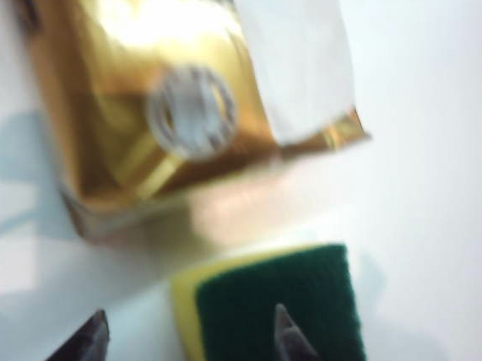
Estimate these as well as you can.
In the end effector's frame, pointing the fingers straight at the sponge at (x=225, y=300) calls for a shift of 0.008 m right and 0.021 m down.
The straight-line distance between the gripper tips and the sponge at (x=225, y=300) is 0.035 m.
